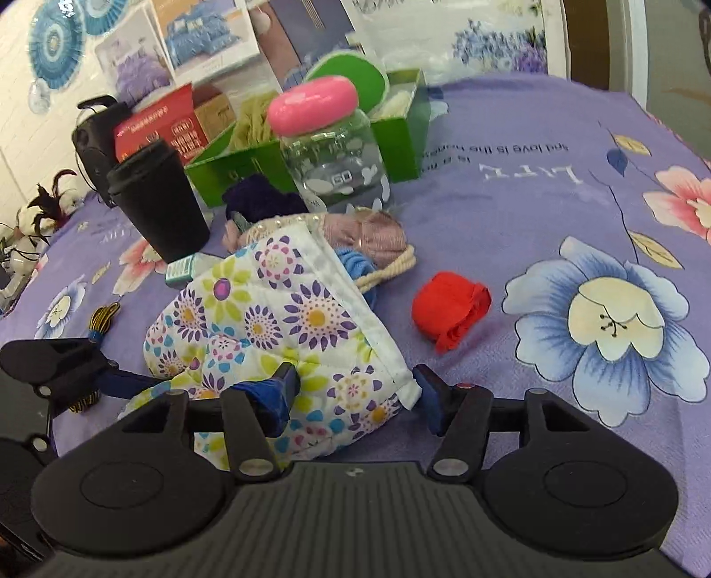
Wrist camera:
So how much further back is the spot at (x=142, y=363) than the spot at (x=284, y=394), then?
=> about 115 mm
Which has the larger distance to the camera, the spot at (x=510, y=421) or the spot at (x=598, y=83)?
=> the spot at (x=598, y=83)
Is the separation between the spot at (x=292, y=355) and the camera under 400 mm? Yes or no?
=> yes
